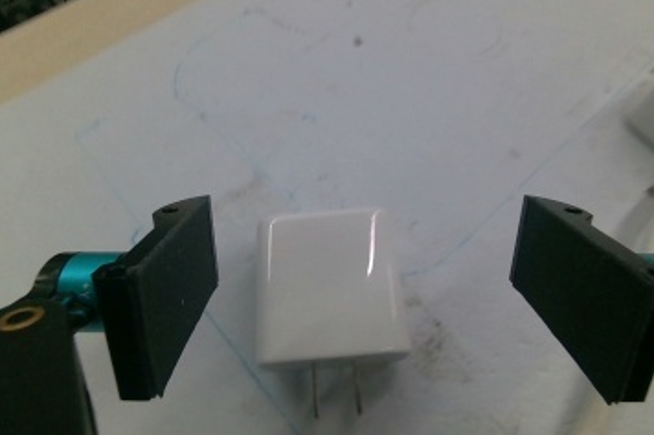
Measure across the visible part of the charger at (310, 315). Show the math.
True size: about 4.5 cm
Opposite edges: (258, 320), (403, 307)
Size in the image = sqrt((403 - 258)^2 + (320 - 307)^2) = 146 px
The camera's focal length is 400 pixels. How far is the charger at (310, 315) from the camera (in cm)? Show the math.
Distance from the camera = focal length * true size / size in the image = 400 * 4.5 / 146 = 12.3 cm
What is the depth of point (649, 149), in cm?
17.6
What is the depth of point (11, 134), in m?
0.20
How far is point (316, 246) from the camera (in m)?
0.14
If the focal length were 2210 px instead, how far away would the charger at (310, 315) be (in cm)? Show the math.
Distance from the camera = focal length * true size / size in the image = 2210 * 4.5 / 146 = 68.1 cm
